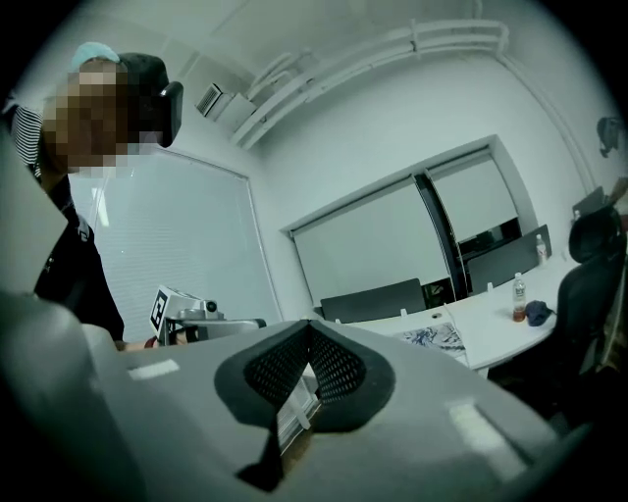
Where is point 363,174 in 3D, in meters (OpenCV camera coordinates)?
(0.396, -0.576, 1.048)

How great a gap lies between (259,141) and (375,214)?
5.678 ft

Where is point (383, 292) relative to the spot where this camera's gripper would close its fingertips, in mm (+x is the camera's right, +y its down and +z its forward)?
(509, 267, 864)

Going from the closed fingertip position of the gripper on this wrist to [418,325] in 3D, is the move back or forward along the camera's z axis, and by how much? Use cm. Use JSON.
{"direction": "forward", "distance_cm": 61.1}

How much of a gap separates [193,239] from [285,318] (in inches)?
36.06

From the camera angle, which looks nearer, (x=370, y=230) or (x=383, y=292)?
(x=383, y=292)

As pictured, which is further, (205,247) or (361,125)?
(361,125)

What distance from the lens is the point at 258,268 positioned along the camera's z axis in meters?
1.15

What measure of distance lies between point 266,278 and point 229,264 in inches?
13.20

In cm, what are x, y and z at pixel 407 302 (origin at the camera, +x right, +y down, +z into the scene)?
(65.7, 37.8, 88.5)

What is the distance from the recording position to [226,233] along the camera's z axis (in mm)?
1007

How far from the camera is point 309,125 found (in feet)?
4.21

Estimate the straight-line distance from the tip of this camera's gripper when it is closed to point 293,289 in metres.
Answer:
1.31

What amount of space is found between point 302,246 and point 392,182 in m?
1.02

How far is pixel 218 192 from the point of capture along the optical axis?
3.379ft

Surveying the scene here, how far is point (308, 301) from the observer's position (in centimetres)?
145.4

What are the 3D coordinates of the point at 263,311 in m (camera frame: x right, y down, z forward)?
(-0.377, 0.488, 1.054)

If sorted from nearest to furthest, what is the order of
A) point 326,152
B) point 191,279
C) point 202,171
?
point 191,279 < point 202,171 < point 326,152

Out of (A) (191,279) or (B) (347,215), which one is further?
(B) (347,215)

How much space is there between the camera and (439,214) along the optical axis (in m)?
0.96

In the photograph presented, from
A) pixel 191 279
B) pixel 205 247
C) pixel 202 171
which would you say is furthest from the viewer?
pixel 202 171

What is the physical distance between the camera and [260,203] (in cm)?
136.7

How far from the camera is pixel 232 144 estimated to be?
1250 mm

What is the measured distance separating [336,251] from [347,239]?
153mm

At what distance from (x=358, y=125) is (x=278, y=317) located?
1.78 metres

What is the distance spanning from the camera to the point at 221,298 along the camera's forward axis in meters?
0.83

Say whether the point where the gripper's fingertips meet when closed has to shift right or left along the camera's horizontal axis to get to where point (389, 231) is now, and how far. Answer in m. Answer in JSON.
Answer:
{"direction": "right", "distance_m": 0.620}
